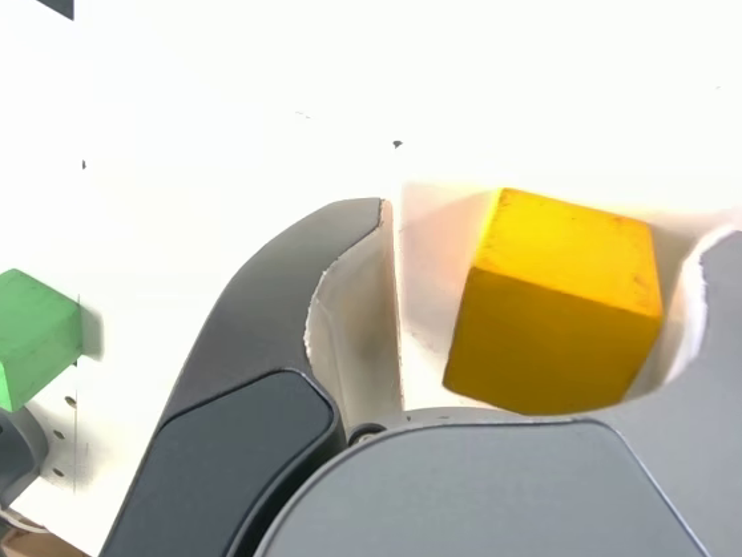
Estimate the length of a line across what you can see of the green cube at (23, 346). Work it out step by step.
Real size ≈ 5.9 cm
Endpoints: (23, 274), (23, 403)
Size in the image = 403 − 274 = 129 px
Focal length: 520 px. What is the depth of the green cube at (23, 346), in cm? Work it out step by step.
Distance from the camera = focal length × real size ÷ size in the image = 520 × 5.9 ÷ 129 = 23.8 cm
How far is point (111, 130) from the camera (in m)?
0.18
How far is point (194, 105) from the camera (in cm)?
16.1
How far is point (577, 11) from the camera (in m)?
0.11
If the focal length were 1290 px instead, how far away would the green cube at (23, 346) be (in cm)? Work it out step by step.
Distance from the camera = focal length × real size ÷ size in the image = 1290 × 5.9 ÷ 129 = 59.0 cm
